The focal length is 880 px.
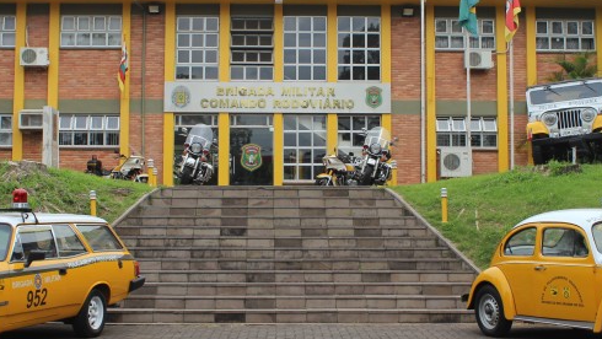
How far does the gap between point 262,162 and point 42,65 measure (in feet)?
24.7

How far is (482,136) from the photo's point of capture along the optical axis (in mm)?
28037

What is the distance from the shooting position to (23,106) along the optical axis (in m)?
27.7

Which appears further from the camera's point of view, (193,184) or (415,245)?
(193,184)

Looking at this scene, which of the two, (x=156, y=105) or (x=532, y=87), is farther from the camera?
(x=156, y=105)

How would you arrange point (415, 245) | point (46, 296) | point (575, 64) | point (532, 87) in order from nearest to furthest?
point (46, 296) → point (415, 245) → point (532, 87) → point (575, 64)

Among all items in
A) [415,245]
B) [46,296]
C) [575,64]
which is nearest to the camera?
[46,296]

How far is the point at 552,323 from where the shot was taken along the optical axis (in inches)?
401

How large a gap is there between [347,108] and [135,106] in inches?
261

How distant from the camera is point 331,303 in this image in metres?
13.5

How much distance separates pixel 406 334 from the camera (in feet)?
37.5

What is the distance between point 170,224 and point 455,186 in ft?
21.2

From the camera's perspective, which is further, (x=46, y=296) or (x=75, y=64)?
(x=75, y=64)

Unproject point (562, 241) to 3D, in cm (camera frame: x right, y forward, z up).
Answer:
(303, 1027, -83)

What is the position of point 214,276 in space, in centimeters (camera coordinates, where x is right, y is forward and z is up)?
(-142, 1458, -176)

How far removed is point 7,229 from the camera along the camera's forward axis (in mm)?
9744

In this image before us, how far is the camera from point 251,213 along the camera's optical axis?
18171 millimetres

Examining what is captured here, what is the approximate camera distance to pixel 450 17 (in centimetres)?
2855

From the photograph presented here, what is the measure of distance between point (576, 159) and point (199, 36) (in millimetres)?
12590

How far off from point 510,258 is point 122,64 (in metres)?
18.1

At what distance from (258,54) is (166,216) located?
38.3 ft

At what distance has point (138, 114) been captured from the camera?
27.5 m

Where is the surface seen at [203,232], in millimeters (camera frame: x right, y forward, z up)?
(-1853, 16803, -1199)
